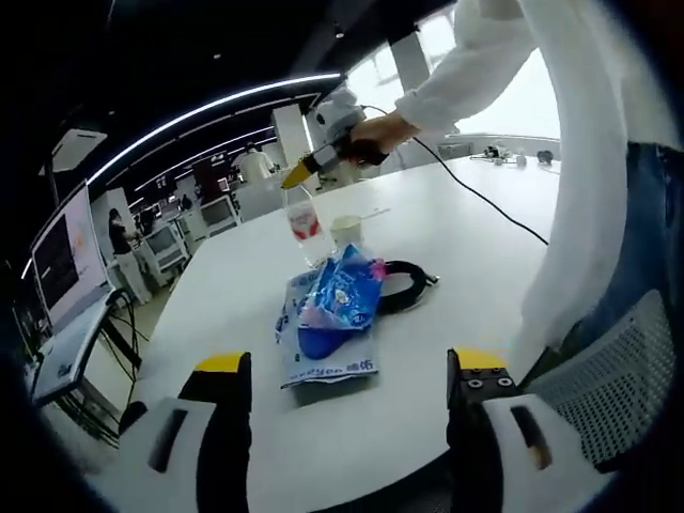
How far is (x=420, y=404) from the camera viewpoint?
6.75 inches

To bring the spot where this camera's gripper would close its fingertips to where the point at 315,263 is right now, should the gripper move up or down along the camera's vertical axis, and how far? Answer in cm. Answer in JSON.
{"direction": "up", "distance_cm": 3.3}

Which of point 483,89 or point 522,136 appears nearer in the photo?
point 483,89

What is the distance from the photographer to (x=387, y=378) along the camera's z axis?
0.684 ft

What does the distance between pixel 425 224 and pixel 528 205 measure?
1.116ft

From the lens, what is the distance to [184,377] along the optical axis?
24.2cm

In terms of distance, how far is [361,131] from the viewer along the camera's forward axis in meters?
0.330

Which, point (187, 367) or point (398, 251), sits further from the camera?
point (398, 251)

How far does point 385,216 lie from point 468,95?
429 mm

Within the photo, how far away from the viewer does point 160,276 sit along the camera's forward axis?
2.320 metres

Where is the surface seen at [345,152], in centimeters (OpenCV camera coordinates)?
(-0.6, -16.6, 34.1)

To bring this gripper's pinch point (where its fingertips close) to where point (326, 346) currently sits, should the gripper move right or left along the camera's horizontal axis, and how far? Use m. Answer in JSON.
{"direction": "left", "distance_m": 0.025}

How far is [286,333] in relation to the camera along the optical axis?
0.942ft

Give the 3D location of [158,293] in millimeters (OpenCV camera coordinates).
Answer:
(-2982, 616, 2544)

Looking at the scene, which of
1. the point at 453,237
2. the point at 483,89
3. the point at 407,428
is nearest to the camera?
the point at 407,428

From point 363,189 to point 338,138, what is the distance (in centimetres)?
73.7

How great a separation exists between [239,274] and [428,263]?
45.0cm

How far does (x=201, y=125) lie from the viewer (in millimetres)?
3796

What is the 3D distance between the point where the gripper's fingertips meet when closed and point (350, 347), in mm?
140

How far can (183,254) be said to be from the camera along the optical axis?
2315 millimetres

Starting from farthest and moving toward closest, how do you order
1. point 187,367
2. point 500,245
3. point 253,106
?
point 253,106
point 500,245
point 187,367

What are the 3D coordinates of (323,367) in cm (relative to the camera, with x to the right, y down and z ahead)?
(-2.9, 12.6, 22.8)

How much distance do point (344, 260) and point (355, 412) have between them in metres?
0.212

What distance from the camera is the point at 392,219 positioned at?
0.607 metres

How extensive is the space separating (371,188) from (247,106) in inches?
199.24

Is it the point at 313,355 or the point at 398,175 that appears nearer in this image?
the point at 313,355

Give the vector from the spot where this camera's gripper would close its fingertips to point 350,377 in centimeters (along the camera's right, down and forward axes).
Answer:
(0.3, 8.5, 9.6)
